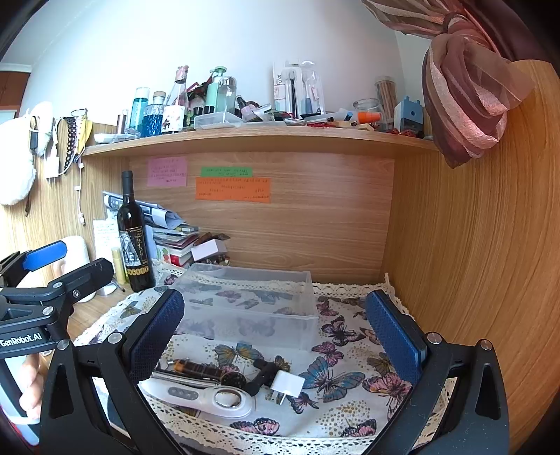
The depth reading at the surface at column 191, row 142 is 34.1 centimetres.
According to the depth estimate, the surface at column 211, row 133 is 30.7 centimetres from the camera.
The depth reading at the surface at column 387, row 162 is 47.3 centimetres.
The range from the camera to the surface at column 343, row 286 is 48.7 centimetres.
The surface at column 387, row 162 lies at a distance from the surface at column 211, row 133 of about 41.9 centimetres.
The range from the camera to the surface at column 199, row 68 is 48.2 centimetres.
